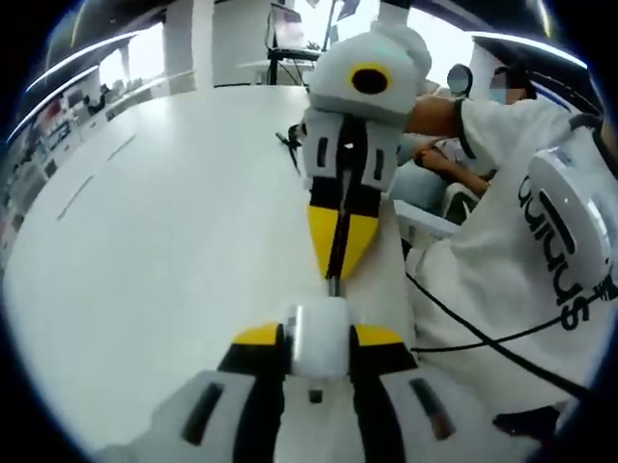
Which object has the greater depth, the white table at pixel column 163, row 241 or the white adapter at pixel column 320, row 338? The white table.
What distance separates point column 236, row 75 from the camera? About 371 cm.
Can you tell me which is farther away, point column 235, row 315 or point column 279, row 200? Point column 279, row 200.
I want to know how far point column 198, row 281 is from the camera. About 14 cm.
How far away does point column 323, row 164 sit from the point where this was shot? About 14 cm.
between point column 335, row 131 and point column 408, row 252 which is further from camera Point column 408, row 252.
